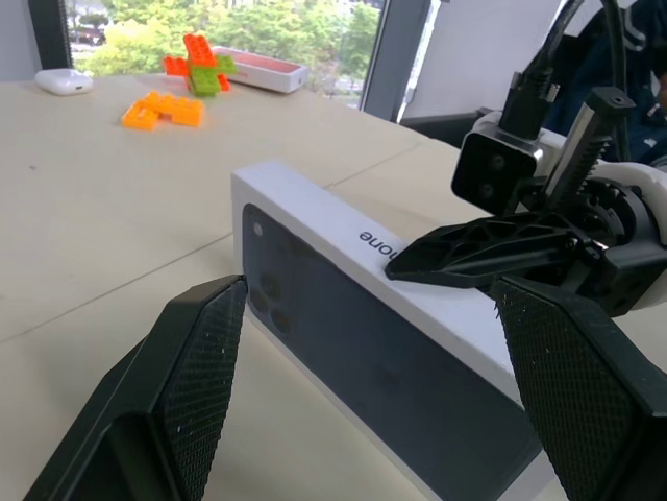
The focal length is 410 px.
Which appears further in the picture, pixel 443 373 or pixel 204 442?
pixel 443 373

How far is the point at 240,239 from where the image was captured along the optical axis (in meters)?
0.216

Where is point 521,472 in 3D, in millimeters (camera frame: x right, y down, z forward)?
(59, 69, 130)

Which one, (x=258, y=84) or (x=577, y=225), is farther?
(x=258, y=84)

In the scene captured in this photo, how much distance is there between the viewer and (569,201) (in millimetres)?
169

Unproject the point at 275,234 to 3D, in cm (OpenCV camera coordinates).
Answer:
(-2.7, -0.9, 19.2)

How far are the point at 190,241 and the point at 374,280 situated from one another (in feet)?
0.643

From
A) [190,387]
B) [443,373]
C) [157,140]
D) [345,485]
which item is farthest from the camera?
[157,140]

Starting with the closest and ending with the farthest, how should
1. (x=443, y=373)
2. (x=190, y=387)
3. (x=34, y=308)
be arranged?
(x=190, y=387) → (x=443, y=373) → (x=34, y=308)

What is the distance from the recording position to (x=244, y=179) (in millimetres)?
197

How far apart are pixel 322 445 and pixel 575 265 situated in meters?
0.135

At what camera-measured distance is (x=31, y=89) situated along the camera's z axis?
19.04 inches

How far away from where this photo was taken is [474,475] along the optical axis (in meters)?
0.147

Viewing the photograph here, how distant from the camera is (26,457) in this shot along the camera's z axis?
167 mm

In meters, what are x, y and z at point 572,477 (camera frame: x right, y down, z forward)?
(0.041, 0.038, 0.070)

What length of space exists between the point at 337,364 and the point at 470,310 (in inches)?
3.01

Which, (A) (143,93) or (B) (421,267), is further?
(A) (143,93)

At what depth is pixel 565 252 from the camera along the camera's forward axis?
0.514ft

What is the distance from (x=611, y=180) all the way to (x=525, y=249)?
62 millimetres

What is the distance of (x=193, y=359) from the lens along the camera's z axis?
2.70 inches

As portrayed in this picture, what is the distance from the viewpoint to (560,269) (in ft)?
0.521

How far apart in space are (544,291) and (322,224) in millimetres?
104

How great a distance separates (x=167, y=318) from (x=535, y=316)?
0.071m
